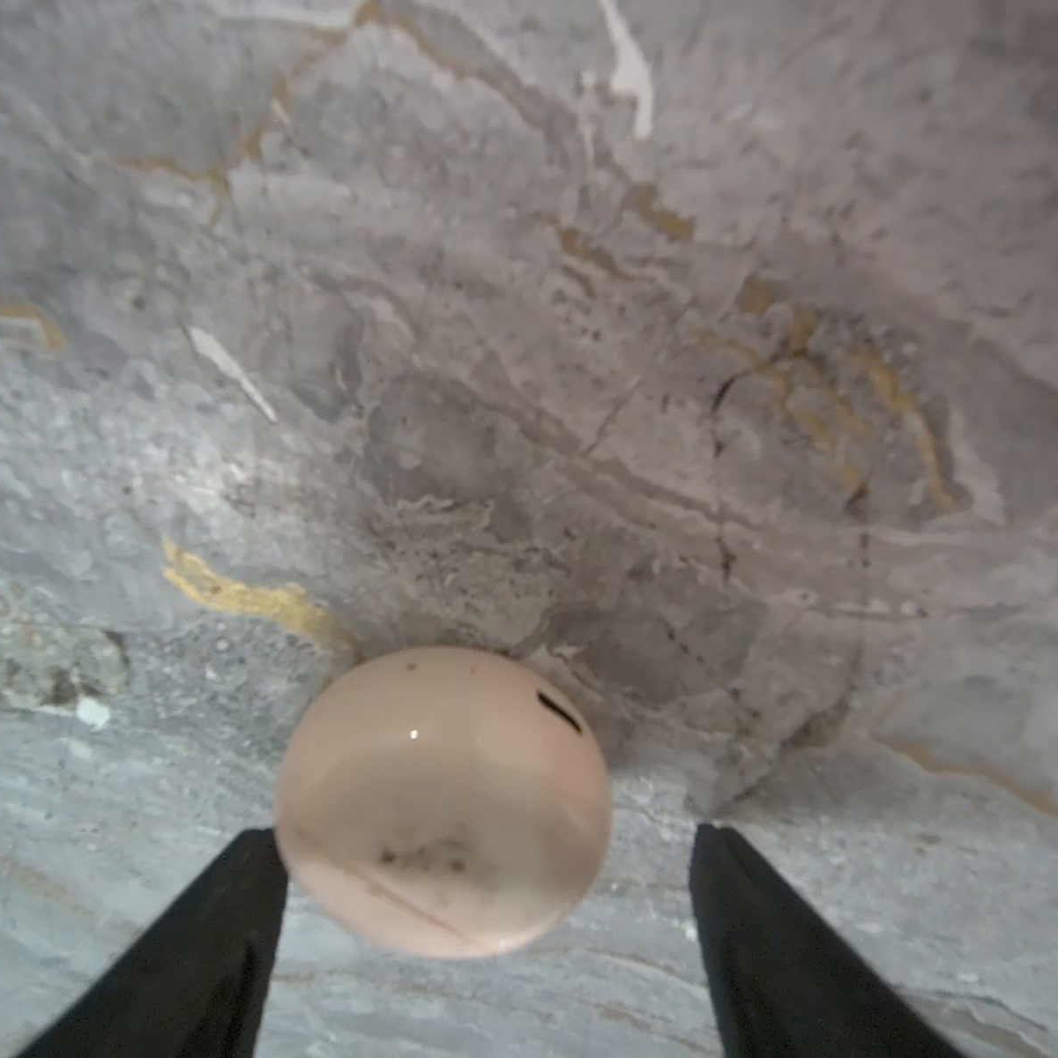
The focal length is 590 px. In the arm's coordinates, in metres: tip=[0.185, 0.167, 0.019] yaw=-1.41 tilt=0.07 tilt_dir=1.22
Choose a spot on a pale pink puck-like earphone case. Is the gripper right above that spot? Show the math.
Pale pink puck-like earphone case: at (444, 797)
Going straight down, the gripper lands at: (496, 859)
Gap right in the picture: about -0.006 m
Gap up in the picture: about 0.023 m
Picture right, in the arm's axes = (cos(yaw), sin(yaw)) = (cos(-1.41), sin(-1.41)) = (0.160, -0.987)
Picture up, in the arm's axes = (-sin(yaw), cos(yaw)) = (0.987, 0.160)
Move = gap right * picture right + gap up * picture up = -0.006 * (0.160, -0.987) + 0.023 * (0.987, 0.160) = (0.022, 0.010) m
Goal = tip + move = (0.185, 0.167) + (0.022, 0.010) = (0.207, 0.177) m
Distance to move = sqrt(0.022^2 + 0.010^2) = 0.024 m
Lined up (within 0.02 m)? 0.024 >= 0.02, so no
